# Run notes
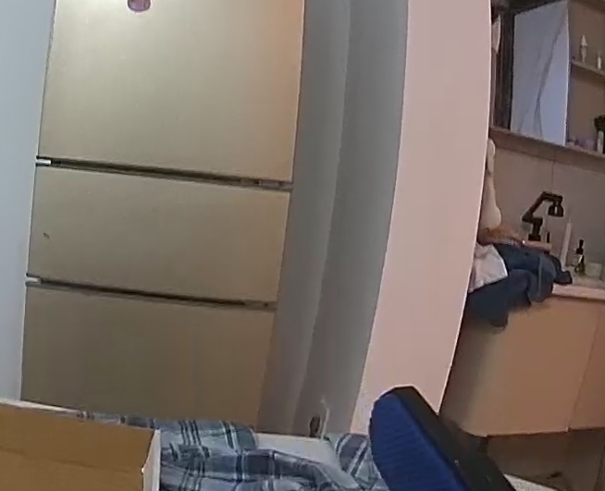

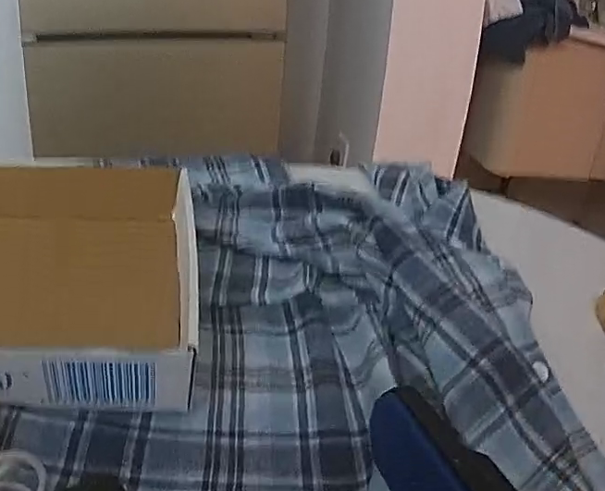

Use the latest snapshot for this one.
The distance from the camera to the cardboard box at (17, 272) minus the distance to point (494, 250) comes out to -11.5 cm.
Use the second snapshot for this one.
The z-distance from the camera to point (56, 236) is 35.4 cm.
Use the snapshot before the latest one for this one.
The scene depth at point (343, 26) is 168.6 cm.
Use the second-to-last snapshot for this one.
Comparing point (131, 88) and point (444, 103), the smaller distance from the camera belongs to point (131, 88).
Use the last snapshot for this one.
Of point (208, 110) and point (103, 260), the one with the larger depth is point (208, 110).
